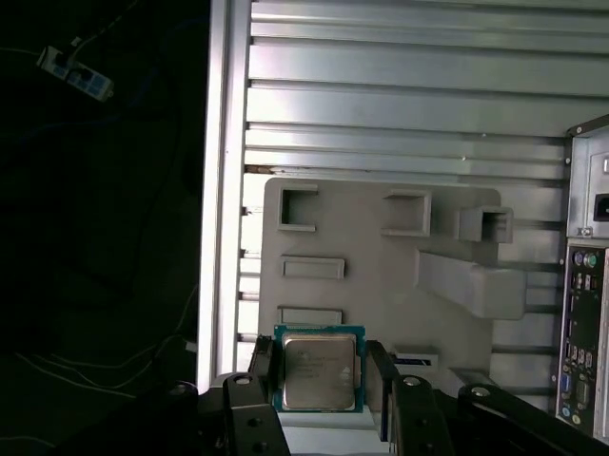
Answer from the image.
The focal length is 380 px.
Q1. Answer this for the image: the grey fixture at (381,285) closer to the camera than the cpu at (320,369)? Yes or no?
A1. No

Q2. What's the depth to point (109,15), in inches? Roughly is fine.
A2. Around 47 inches

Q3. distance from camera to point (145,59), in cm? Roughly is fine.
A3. Around 119 centimeters

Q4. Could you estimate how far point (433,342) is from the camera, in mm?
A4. Around 350 millimeters

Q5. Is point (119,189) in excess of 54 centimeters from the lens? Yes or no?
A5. Yes

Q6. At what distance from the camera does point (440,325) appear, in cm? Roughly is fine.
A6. Around 35 centimeters

